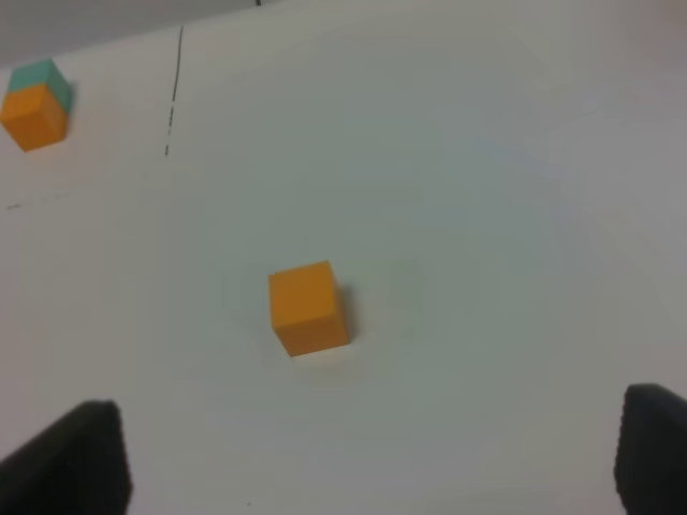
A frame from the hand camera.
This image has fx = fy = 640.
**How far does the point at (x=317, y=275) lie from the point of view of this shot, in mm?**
395

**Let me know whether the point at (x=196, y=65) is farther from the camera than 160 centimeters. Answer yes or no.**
No

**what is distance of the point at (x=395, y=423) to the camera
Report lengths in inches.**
14.5

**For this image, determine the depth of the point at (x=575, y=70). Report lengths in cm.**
53.3

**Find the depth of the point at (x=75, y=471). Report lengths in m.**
0.100

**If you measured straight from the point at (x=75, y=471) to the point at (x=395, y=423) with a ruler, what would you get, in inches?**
11.2

